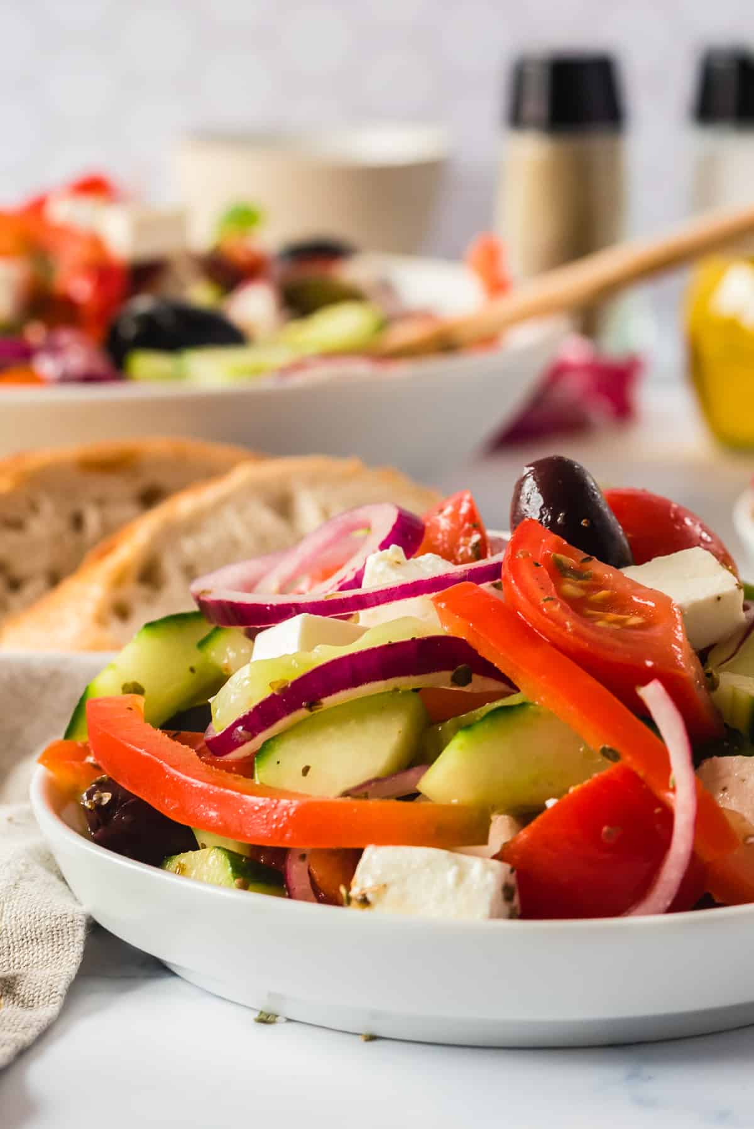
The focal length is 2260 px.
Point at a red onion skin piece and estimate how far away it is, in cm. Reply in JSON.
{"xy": [332, 601], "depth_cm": 42.6}
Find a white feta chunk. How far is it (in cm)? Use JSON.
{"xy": [432, 884], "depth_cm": 37.0}
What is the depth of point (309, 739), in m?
0.405
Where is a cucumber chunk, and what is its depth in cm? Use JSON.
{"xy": [511, 761], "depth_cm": 38.6}
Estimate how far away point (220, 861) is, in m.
0.396
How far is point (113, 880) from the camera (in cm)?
39.4
